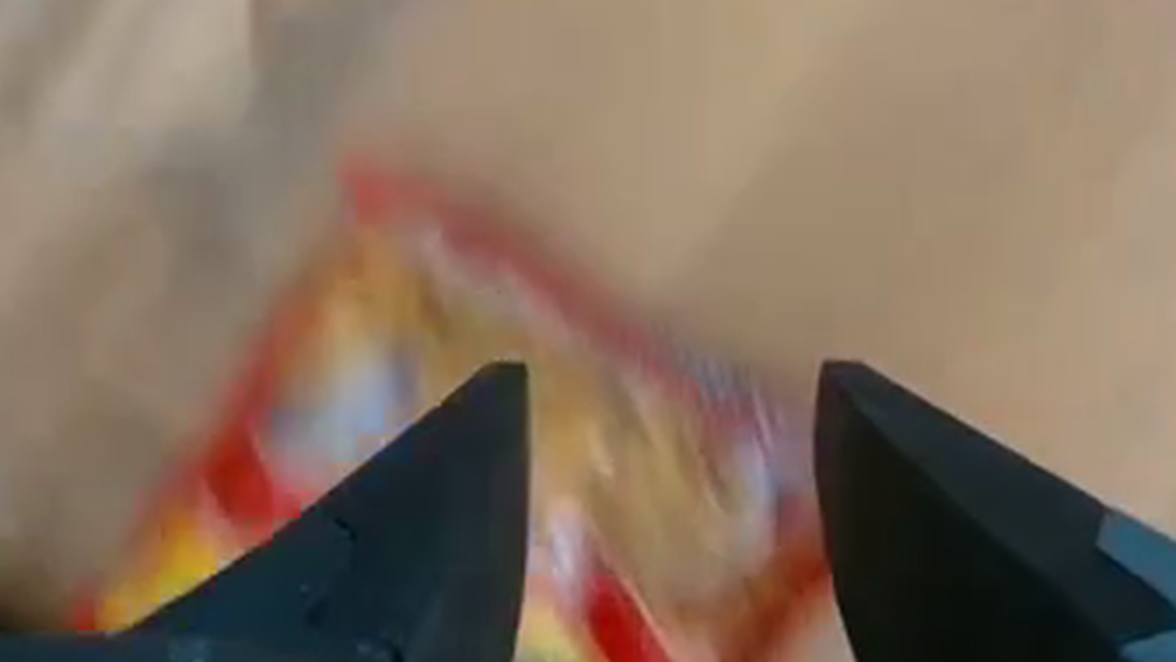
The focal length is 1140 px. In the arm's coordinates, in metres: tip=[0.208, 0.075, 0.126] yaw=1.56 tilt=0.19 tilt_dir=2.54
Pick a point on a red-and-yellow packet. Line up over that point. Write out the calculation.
Red-and-yellow packet: at (673, 506)
Where the gripper would land: (546, 174)
Error right in the image ≈ 0.024 m
Error up in the image ≈ -0.066 m
Image right, in the arm's axes = (cos(yaw), sin(yaw)) = (cos(1.56), sin(1.56)) = (0.011, 1.000)
Image up, in the arm's axes = (-sin(yaw), cos(yaw)) = (-1.000, 0.011)
Move = error right × image right + error up × image up = 0.024 × (0.011, 1.000) + (-0.066) × (-1.000, 0.011) = (0.066, 0.023) m
Goal = tip + move = (0.208, 0.075) + (0.066, 0.023) = (0.274, 0.098) m
Distance to move = √(0.066² + 0.023²) = 0.070 m
Already lined up (within 0.02 m)? 0.070 ≥ 0.02, so no
